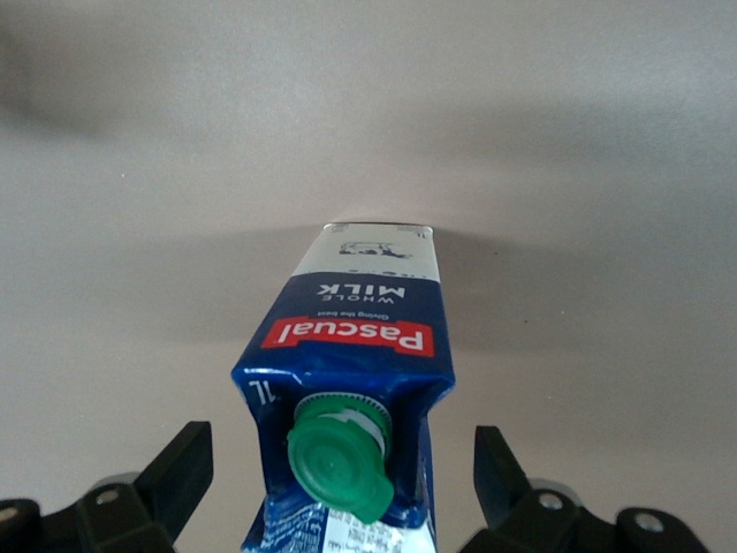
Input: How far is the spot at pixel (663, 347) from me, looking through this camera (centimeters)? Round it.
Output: It's roughly 33cm from the lens.
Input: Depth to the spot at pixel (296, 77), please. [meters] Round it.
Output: Somewhere near 0.28m.
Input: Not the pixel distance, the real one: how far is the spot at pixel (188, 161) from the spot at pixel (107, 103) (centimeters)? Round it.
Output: Around 6cm.
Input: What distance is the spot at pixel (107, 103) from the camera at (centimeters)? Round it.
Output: Depth: 29cm.
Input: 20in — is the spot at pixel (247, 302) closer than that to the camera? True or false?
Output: True
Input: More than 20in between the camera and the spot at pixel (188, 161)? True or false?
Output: False
